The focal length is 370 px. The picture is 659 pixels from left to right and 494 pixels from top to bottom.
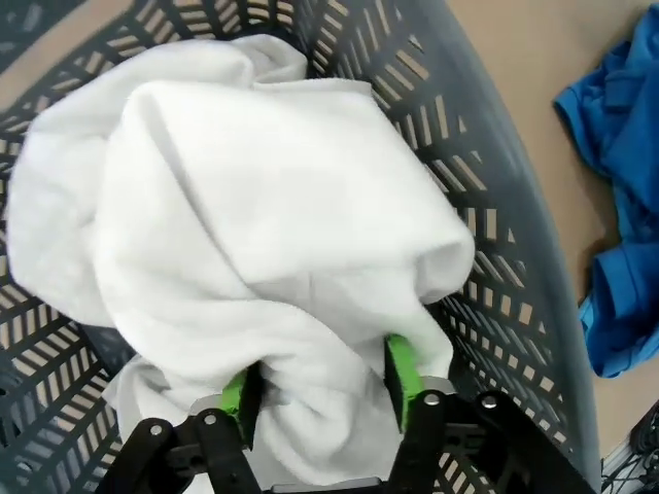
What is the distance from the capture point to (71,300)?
0.14 meters

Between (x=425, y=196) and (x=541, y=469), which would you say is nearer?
(x=541, y=469)

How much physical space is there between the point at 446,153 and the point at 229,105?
0.07 metres

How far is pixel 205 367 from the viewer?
11.6 centimetres

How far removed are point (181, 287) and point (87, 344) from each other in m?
0.13

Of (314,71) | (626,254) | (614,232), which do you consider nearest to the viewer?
(314,71)

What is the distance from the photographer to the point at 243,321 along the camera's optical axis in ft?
0.37

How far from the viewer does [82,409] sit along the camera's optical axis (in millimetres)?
159

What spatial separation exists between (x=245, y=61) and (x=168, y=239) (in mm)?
89

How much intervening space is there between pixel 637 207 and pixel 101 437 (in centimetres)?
37.8

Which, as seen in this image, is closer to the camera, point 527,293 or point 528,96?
point 527,293

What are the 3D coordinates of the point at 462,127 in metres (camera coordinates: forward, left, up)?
(0.095, -0.036, 0.034)

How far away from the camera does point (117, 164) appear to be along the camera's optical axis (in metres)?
0.11

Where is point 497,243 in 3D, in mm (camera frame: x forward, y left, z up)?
(113, -54, 2)

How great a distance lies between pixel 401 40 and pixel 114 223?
107 mm

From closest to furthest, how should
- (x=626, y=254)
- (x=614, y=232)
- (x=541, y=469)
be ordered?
(x=541, y=469) → (x=626, y=254) → (x=614, y=232)

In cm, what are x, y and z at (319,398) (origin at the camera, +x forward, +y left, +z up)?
(11.7, 0.4, -4.9)

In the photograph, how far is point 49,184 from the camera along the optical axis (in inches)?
5.08

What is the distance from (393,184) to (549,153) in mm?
178

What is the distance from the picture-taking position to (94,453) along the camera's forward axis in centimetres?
14.7

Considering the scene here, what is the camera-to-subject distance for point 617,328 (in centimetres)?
21.5

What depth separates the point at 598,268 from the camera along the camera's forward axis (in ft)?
0.72

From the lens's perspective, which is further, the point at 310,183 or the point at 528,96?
the point at 528,96
